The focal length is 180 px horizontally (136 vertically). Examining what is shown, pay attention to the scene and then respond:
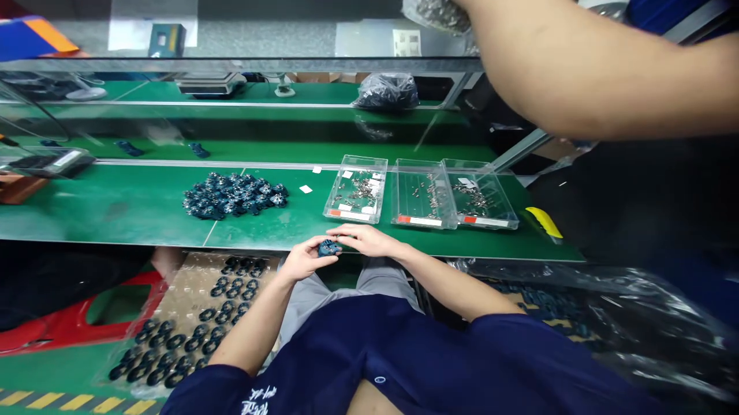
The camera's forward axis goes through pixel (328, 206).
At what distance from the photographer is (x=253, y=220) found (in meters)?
0.560

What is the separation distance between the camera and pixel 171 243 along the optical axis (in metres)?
0.514

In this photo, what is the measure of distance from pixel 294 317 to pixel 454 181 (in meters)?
0.774

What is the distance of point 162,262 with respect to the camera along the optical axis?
34.15 inches

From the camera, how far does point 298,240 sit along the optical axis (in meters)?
0.511

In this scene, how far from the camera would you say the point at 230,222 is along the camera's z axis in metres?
0.558

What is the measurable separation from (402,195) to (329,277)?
81.3 centimetres

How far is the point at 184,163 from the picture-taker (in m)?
0.766

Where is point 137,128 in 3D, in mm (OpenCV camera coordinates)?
(-1657, -902, 1572)

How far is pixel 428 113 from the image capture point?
1.008 m

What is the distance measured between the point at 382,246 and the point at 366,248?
0.094ft

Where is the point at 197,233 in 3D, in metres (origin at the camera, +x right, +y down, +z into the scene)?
(-0.389, 0.106, 0.537)

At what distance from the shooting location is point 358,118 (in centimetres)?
105.9

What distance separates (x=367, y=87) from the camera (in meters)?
0.892

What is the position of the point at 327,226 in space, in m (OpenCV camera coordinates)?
(-0.003, 0.080, 0.538)

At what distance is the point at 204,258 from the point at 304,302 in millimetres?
613

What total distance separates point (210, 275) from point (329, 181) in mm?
757
